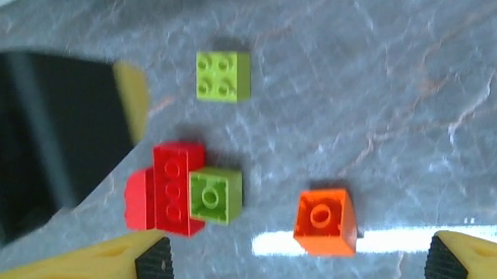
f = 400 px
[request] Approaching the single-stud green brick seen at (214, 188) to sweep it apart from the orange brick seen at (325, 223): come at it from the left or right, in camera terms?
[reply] right
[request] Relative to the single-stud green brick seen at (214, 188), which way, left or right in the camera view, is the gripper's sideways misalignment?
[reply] right
